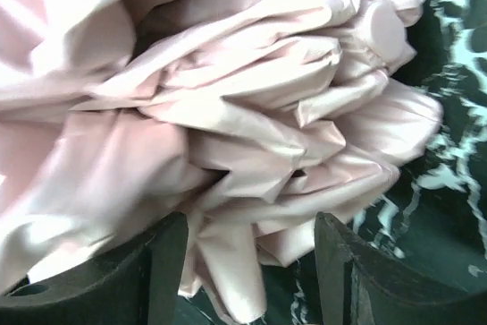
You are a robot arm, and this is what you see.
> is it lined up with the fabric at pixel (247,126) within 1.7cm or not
No
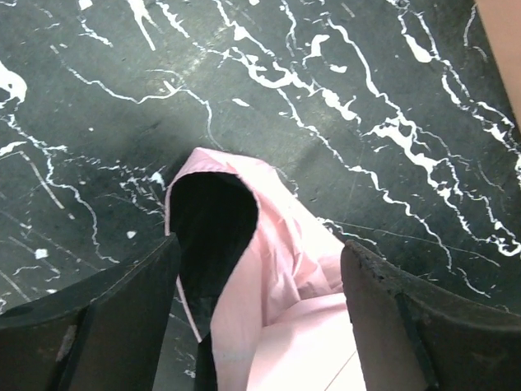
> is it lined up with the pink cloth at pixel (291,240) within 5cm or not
Yes
